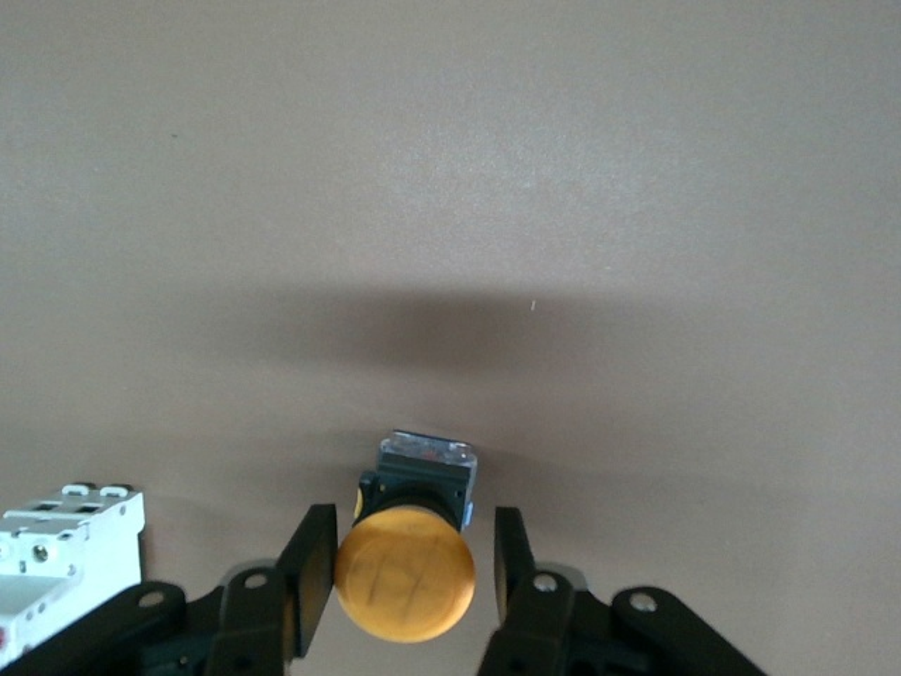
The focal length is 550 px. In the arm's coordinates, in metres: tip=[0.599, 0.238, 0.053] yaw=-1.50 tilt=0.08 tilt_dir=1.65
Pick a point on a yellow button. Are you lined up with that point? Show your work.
Yellow button: pixel (408, 562)
Going straight down, the gripper lands at: (418, 538)
Offset right in the image ≈ 0.001 m
Offset up in the image ≈ 0.007 m (measured in the arm's xy plane; from this camera angle, the point appears below the landing spot)
Image right, in the arm's axes = (cos(yaw), sin(yaw)) = (cos(-1.50), sin(-1.50)) = (0.071, -0.997)
Image up, in the arm's axes = (-sin(yaw), cos(yaw)) = (0.997, 0.071)
Move = offset right · image right + offset up · image up = 0.001 · (0.071, -0.997) + 0.007 · (0.997, 0.071) = (0.007, -0.001) m
New position = tip + move = (0.599, 0.238) + (0.007, -0.001) = (0.606, 0.237) m
Length of the move = √(0.007² + (-0.001)²) = 0.007 m
Lined up (within 0.02 m)? 0.007 < 0.02, so yes
